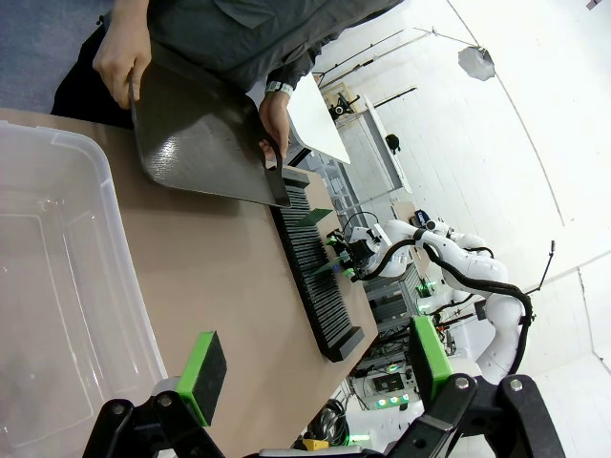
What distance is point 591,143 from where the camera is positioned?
8.416ft

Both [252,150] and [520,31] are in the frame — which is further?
[520,31]

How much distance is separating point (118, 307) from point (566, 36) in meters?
4.358

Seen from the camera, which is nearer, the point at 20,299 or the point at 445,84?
the point at 20,299

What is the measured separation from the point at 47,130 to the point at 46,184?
0.296 feet

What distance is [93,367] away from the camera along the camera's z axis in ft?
1.025

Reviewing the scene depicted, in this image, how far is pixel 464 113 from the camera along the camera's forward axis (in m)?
3.112

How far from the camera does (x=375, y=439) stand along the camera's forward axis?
2.782 feet

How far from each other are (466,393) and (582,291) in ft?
12.646

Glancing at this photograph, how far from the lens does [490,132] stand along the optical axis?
3023 mm

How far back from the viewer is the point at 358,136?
3.414 m

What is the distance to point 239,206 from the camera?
0.699 metres

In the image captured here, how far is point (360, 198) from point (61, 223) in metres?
3.257

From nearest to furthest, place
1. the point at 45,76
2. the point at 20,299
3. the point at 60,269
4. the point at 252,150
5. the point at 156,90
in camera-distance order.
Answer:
1. the point at 20,299
2. the point at 60,269
3. the point at 156,90
4. the point at 252,150
5. the point at 45,76

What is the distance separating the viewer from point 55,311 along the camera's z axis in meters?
0.300

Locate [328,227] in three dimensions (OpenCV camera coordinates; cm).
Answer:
(7.3, -2.0, 106.8)

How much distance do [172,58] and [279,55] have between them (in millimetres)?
210

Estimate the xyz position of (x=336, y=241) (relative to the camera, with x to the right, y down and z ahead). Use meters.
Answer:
(0.090, 0.022, 0.998)

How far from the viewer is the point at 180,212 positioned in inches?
21.29

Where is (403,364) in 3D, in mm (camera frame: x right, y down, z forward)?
(742, 991, 2425)

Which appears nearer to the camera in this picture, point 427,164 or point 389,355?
point 389,355

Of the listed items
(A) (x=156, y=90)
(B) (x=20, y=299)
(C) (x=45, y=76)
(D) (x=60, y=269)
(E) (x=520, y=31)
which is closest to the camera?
(B) (x=20, y=299)

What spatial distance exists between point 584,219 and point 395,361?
239.8 centimetres
